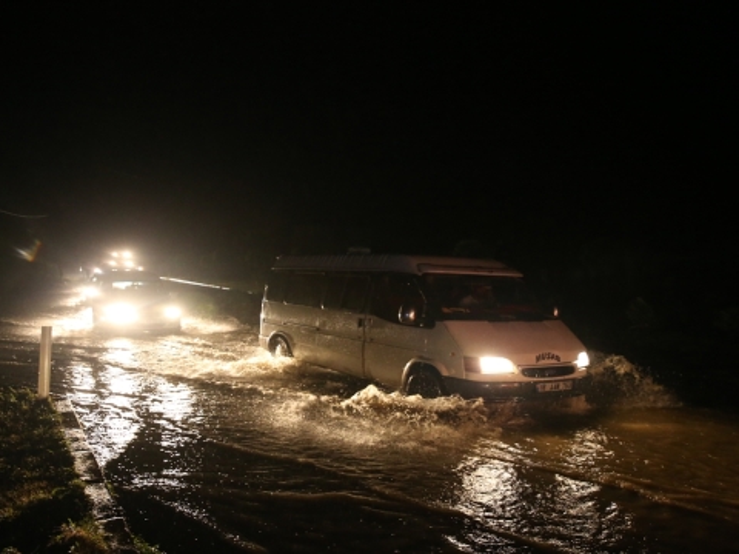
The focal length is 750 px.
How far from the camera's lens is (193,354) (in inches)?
581

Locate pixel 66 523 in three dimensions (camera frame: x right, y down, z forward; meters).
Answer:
(-1.96, 1.60, 4.90)

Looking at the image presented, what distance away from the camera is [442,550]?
4960 mm

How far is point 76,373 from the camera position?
1229cm

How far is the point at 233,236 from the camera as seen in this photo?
53.2 m

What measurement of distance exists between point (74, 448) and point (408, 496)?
3.11m

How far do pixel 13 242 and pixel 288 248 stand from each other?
3341cm

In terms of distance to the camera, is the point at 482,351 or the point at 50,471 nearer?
the point at 50,471

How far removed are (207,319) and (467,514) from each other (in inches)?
698

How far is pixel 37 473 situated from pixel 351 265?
5.57 meters

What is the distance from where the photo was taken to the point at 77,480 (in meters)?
5.80

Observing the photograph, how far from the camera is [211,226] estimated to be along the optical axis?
59.7 meters

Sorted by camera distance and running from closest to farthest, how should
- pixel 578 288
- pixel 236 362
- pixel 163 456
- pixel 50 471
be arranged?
pixel 50 471 → pixel 163 456 → pixel 236 362 → pixel 578 288

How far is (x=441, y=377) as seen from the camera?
8728 mm

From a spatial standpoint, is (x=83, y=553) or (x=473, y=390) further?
(x=473, y=390)

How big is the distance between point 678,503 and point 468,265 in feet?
14.5

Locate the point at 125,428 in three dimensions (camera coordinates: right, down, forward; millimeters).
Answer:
(-2720, 1693, 8425)

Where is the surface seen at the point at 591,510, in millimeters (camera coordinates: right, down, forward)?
(1765, 1850, 5874)

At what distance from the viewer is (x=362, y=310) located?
10266mm

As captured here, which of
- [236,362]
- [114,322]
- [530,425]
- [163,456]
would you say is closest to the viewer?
[163,456]

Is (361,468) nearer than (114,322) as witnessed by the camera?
Yes

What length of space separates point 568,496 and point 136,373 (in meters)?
8.27

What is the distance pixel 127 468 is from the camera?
22.3ft
